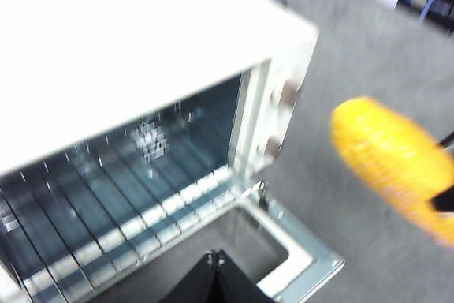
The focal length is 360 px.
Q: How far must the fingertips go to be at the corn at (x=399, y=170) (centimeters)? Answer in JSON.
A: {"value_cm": 15.5}
